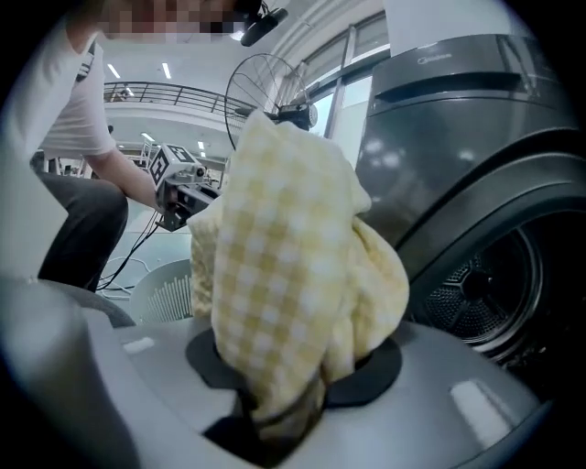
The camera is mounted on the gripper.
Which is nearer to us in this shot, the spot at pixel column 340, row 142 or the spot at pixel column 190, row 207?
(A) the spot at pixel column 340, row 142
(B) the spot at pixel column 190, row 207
(B)
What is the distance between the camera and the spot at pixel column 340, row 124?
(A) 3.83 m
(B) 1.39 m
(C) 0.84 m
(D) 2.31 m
(B)
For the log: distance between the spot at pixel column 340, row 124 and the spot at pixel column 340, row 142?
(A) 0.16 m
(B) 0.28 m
(B)
